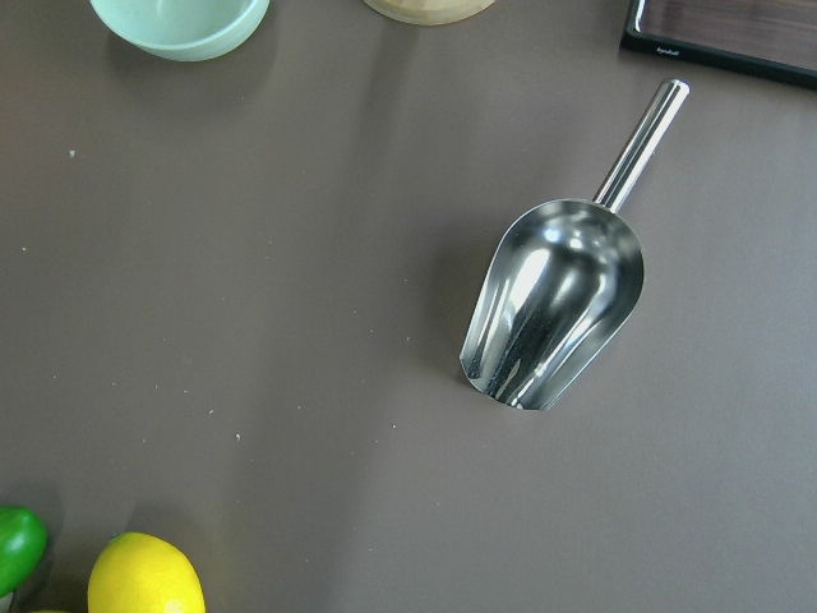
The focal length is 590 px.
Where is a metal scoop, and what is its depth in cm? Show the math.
Position in the image: (563, 284)
Opposite edges: (503, 401), (663, 81)
Size in pixels = √((663 - 503)² + (401 - 81)²) = 358 px
True size ≈ 23.7 cm
Distance = focal length × true size / size in pixels = 590 × 23.7 / 358 = 39.1 cm
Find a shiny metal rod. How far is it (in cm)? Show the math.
Position in the image: (670, 95)
Opposite edges: (605, 206), (679, 80)
Size in pixels = √((679 - 605)² + (206 - 80)²) = 146 px
True size ≈ 9.1 cm
Distance = focal length × true size / size in pixels = 590 × 9.1 / 146 = 36.8 cm
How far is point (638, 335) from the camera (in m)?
0.424
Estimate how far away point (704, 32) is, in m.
0.435
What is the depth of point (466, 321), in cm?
43.1
